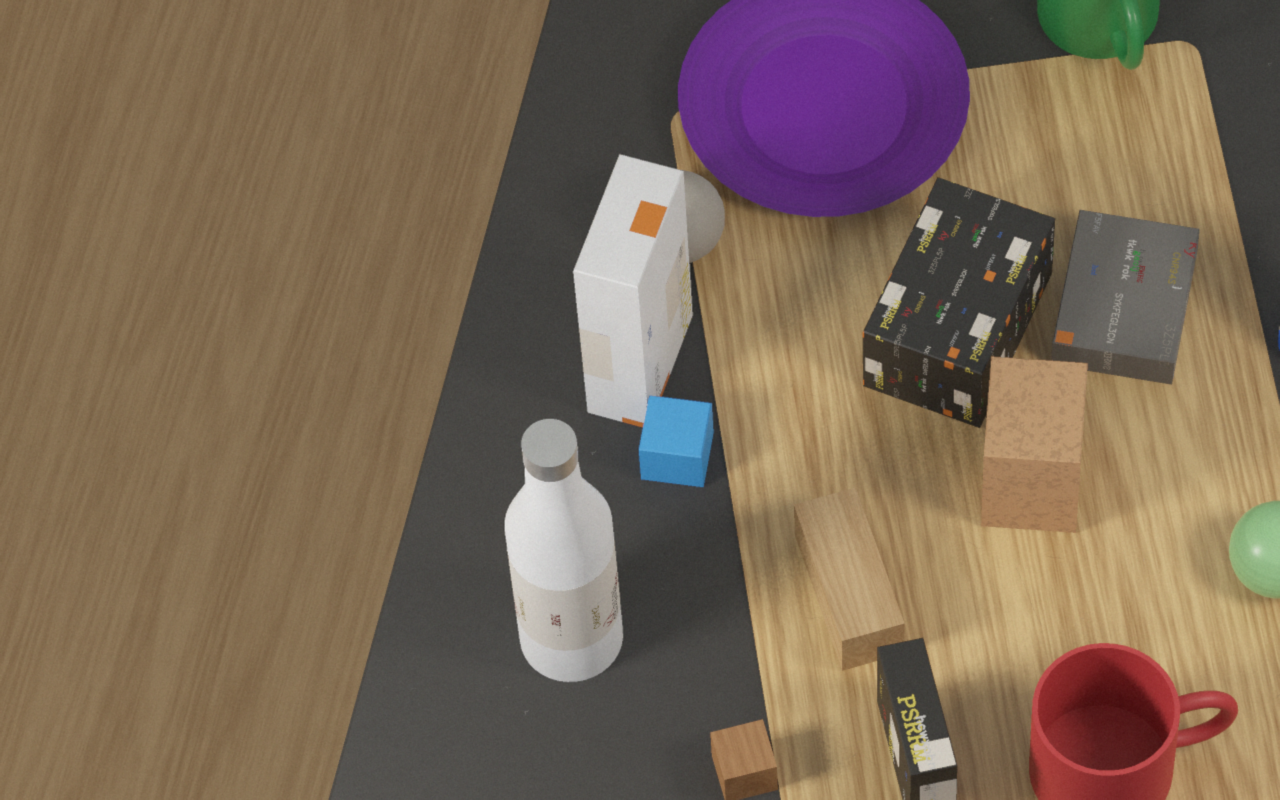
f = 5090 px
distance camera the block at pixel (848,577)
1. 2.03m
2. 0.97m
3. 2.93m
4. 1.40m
3.
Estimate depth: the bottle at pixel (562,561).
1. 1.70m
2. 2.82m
2.
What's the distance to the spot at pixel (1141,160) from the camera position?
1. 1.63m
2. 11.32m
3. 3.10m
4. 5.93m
3.
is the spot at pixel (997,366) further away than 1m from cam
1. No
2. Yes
2.
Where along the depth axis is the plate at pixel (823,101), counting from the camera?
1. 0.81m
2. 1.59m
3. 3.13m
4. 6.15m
3.
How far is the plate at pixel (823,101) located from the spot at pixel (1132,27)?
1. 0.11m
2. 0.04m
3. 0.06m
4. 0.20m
4.
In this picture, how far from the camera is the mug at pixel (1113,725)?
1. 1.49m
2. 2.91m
2.
